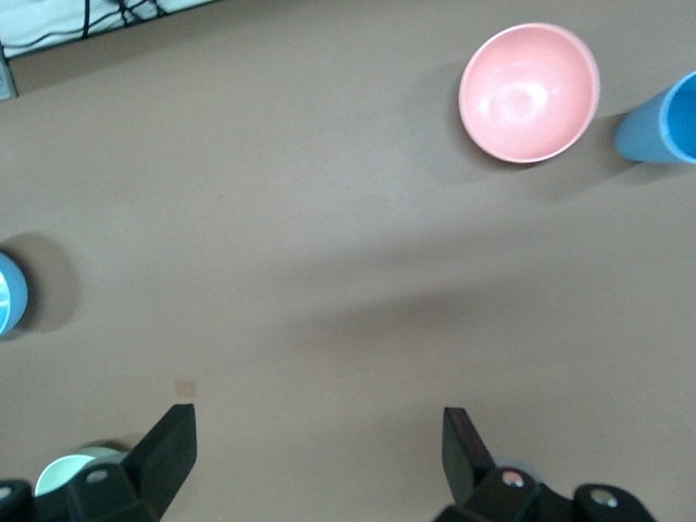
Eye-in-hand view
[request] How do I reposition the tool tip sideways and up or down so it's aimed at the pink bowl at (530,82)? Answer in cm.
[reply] 20.8 right, 22.1 up
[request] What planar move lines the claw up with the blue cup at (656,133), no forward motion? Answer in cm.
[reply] 29.1 right, 15.2 up
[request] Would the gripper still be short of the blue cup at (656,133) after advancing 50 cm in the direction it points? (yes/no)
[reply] No.
